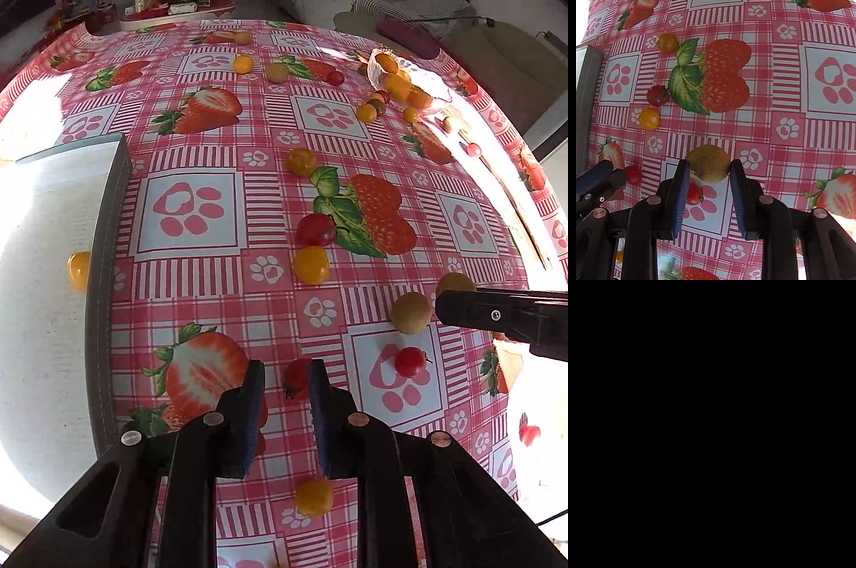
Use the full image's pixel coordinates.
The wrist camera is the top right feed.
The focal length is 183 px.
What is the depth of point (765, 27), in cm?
16.0
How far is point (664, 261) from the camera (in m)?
0.16
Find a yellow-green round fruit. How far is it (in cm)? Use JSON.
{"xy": [709, 162], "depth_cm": 10.8}
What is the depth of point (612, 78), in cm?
22.1
